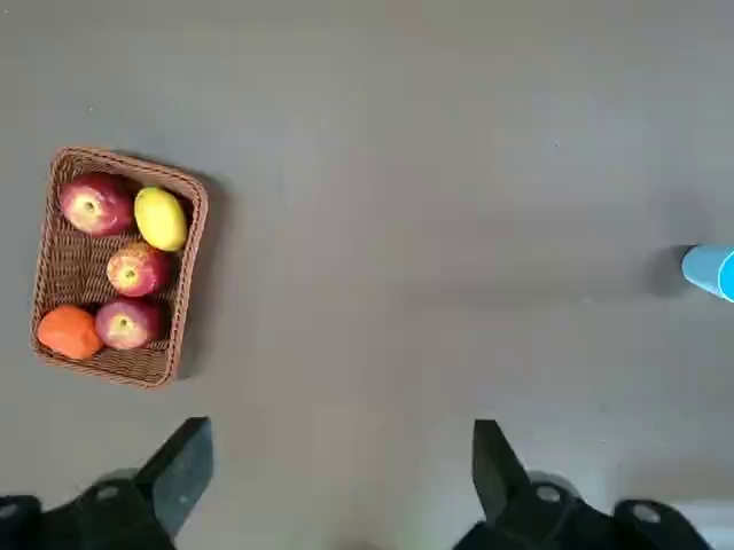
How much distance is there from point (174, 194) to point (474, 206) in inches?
16.00

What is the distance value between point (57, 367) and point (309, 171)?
47.8 cm

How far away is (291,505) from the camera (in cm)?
71.4

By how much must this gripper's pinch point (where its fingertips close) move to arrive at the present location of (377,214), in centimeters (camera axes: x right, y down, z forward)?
(2.0, -14.3, 46.4)

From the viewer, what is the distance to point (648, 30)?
1.879ft

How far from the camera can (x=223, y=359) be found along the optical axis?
66.1cm

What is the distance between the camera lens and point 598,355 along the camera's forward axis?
666 millimetres

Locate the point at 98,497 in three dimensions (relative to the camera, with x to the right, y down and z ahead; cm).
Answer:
(-5.8, 4.7, 9.5)

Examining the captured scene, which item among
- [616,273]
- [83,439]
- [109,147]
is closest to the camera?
[109,147]

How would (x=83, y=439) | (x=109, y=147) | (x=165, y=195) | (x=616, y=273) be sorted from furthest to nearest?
(x=83, y=439), (x=616, y=273), (x=109, y=147), (x=165, y=195)

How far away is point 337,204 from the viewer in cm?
61.7

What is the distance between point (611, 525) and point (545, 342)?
606 mm

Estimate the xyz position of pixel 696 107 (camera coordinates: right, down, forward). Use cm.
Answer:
(44.0, -23.4, 59.3)

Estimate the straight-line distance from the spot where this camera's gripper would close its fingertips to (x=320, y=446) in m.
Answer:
0.579

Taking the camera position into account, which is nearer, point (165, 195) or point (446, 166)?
point (165, 195)

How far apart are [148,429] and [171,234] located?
1.073 feet

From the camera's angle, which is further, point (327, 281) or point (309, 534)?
point (309, 534)

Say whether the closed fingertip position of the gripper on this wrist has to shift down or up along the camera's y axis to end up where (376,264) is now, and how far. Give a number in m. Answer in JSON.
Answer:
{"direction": "up", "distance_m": 0.075}

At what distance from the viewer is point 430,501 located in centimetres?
71.5

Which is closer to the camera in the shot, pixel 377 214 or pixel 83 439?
pixel 377 214

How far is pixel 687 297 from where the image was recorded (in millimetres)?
648

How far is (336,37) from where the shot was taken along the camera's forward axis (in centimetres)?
57.2

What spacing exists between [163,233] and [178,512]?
1.646 feet

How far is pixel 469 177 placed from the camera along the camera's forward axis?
610 millimetres

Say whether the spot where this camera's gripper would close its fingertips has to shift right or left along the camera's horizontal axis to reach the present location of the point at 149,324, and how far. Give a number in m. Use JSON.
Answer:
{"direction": "left", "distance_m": 0.282}

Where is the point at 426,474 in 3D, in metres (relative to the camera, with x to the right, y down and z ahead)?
(0.091, 0.308, 0.705)

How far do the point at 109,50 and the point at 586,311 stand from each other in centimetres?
74.6
